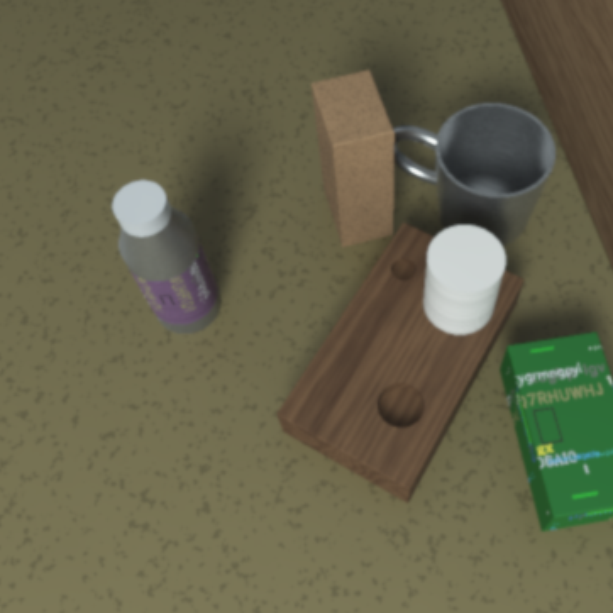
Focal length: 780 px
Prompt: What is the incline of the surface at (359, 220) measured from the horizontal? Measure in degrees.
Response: 90

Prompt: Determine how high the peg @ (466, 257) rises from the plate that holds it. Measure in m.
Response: 0.057

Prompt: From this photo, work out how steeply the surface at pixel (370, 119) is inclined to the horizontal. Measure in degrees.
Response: 0

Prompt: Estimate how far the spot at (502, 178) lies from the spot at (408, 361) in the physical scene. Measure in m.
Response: 0.184

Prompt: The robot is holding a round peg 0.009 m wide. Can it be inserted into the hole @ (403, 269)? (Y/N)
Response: Y

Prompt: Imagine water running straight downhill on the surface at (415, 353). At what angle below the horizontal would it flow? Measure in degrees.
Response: 0

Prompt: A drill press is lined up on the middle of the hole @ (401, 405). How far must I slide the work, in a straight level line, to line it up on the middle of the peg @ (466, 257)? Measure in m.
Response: 0.080

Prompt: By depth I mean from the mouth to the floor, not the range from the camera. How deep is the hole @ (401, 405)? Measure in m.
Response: 0.010

